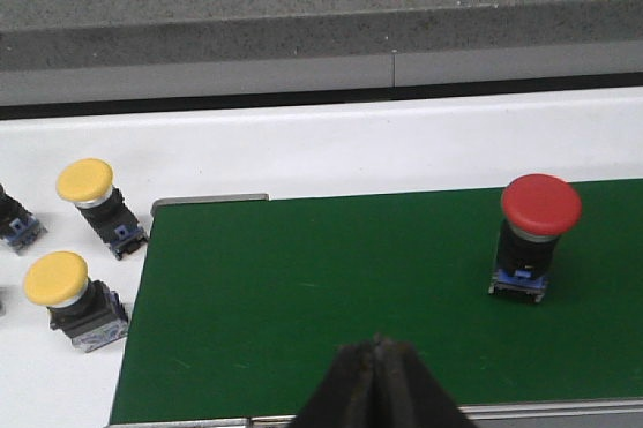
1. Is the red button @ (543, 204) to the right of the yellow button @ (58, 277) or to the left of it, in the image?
right
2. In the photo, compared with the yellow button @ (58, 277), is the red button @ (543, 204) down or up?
up
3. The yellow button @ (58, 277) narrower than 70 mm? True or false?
True.
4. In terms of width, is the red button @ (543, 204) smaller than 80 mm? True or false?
True.
